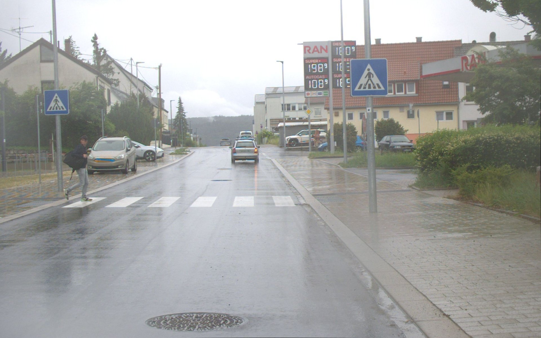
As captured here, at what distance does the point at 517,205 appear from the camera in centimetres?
1833

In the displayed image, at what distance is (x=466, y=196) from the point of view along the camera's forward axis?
22037 millimetres

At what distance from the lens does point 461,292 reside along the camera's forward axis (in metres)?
9.45

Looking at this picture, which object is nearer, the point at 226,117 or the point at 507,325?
the point at 507,325

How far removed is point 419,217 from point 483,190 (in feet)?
12.8

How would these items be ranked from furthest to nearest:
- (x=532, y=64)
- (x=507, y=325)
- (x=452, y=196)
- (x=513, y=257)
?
(x=532, y=64)
(x=452, y=196)
(x=513, y=257)
(x=507, y=325)

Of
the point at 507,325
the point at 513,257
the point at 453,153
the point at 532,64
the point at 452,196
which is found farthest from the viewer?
the point at 532,64

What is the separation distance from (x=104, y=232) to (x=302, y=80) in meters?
12.0

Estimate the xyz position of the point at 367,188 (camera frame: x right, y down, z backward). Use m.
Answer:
(2.84, 0.65, -27.93)

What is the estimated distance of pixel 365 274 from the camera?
1131 cm

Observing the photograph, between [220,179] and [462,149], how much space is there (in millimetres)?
9342

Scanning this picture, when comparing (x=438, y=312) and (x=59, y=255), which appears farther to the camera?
(x=59, y=255)

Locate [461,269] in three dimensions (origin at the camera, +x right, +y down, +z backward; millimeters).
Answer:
(2205, 1179, -11059)

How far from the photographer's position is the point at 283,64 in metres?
19.5

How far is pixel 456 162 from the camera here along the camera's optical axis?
87.0 ft

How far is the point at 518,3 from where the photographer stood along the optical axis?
2226 cm

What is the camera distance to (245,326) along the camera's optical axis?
8117 millimetres

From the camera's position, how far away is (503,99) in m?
44.8

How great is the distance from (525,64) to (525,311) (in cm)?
3861

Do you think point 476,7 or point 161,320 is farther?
point 476,7

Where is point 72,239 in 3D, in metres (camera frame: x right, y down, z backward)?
(-6.02, 2.26, -29.58)

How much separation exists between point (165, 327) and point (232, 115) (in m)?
11.6

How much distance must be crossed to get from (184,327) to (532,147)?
1982 cm
